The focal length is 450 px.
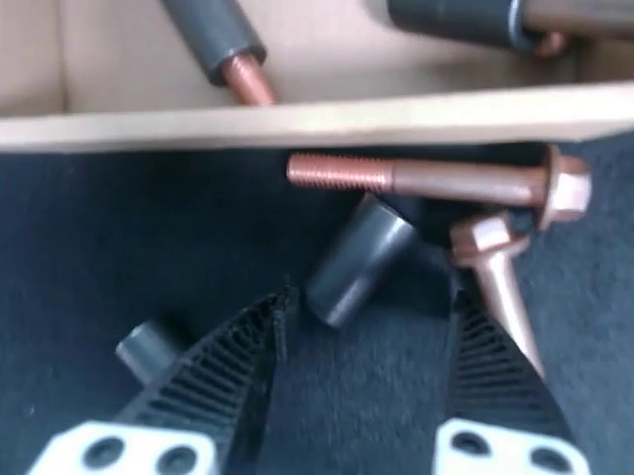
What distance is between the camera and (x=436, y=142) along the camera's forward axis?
117 millimetres

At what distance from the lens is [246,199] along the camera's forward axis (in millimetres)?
133

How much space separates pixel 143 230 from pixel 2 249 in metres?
0.054

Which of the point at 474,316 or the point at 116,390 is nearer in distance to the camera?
the point at 474,316

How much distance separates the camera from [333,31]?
125 millimetres

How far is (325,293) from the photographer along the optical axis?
0.125 m

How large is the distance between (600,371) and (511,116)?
0.260ft

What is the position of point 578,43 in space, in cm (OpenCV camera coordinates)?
(6.5, -5.1, 11.6)

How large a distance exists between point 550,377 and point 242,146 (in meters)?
0.107

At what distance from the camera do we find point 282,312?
115mm

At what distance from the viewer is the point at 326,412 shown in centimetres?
13.4

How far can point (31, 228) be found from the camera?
148 millimetres

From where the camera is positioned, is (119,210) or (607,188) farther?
(119,210)

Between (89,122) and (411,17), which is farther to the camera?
(411,17)

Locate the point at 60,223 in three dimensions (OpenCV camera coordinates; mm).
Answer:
(-87, -5, 145)

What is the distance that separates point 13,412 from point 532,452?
0.170 m

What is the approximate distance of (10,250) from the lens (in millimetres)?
150

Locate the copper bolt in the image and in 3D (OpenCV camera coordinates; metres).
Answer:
(500, 287), at (0.044, 0.013, 0.116)
